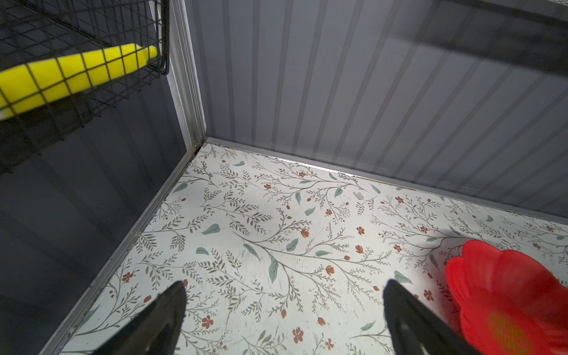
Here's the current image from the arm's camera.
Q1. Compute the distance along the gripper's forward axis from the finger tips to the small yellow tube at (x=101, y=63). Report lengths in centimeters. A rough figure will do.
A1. 7 cm

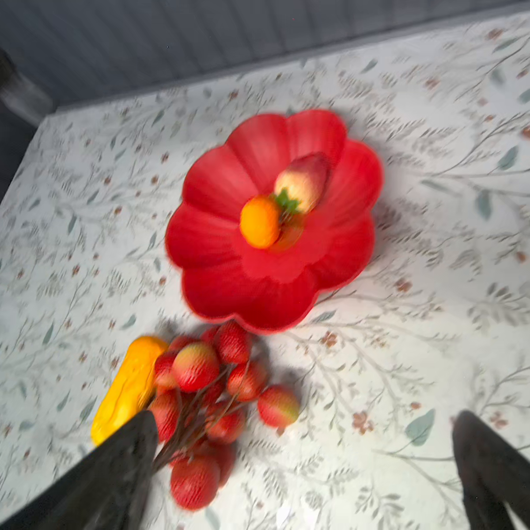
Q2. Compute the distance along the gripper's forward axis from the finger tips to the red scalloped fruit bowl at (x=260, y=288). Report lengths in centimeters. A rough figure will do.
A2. 23 cm

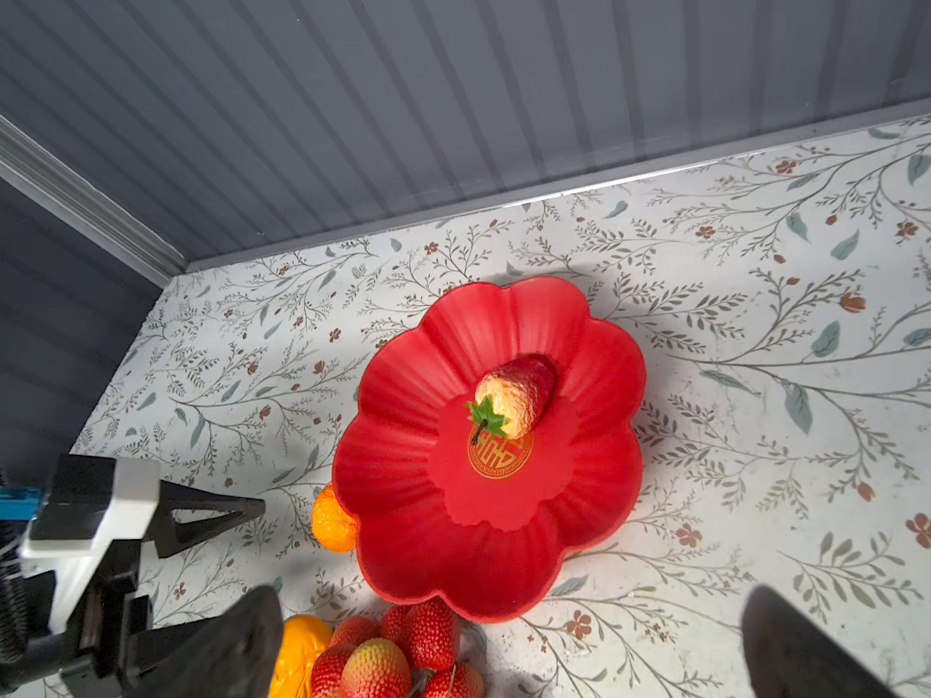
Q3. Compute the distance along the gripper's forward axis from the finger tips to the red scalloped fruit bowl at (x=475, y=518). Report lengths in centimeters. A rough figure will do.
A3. 21 cm

